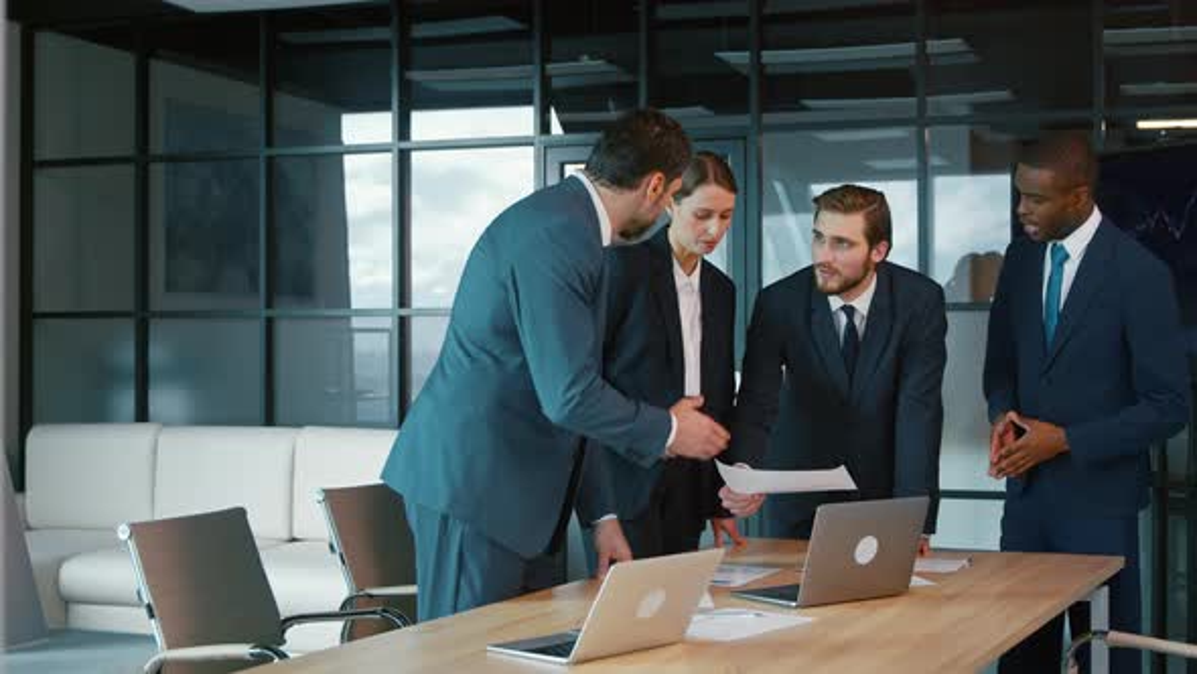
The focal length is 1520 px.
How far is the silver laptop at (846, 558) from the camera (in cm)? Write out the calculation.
Edge pixels: (739, 592), (912, 576)
Real size: about 33.8 cm
Size in pixels = sqrt((912 - 739)^2 + (592 - 576)^2) = 174 px
Depth = focal length * real size / size in pixels = 1520 * 33.8 / 174 = 295.3 cm
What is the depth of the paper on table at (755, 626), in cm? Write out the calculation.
Edge pixels: (691, 621), (810, 621)
Real size: about 21.4 cm
Size in pixels = 810 - 691 = 119 px
Depth = focal length * real size / size in pixels = 1520 * 21.4 / 119 = 273.3 cm
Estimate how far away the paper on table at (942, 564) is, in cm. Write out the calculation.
Edge pixels: (914, 565), (970, 565)
Real size: about 12.9 cm
Size in pixels = 970 - 914 = 56 px
Depth = focal length * real size / size in pixels = 1520 * 12.9 / 56 = 350.1 cm
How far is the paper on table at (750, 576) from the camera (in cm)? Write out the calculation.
Edge pixels: (715, 572), (777, 572)
Real size: about 13.6 cm
Size in pixels = 777 - 715 = 62 px
Depth = focal length * real size / size in pixels = 1520 * 13.6 / 62 = 333.4 cm
